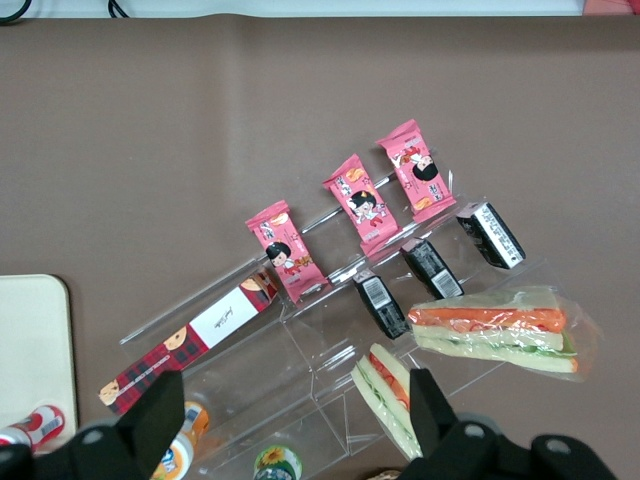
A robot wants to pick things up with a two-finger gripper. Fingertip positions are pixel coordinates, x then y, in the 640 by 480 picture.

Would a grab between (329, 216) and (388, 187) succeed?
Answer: Yes

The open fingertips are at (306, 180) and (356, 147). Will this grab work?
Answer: No

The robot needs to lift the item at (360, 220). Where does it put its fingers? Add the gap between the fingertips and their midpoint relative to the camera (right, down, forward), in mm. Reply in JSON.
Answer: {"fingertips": [[340, 219], [383, 193]], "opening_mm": 68, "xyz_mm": [50, -46, 517]}

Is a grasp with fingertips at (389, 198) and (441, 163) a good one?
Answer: Yes

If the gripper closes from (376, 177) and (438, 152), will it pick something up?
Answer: Yes

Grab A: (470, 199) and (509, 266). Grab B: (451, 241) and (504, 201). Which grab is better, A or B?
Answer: B

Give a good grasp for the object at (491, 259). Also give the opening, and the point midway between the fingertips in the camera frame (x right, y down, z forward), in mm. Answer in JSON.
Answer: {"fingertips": [[462, 245], [513, 224]], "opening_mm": 63, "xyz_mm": [187, -6, 439]}

